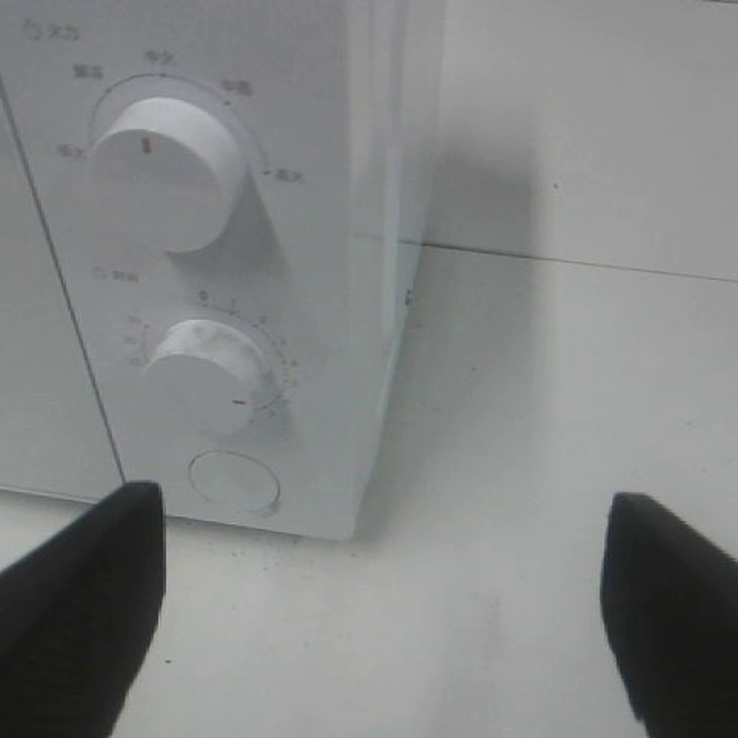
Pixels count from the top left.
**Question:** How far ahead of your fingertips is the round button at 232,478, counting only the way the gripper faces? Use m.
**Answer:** 0.150 meters

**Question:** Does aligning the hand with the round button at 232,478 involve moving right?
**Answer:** no

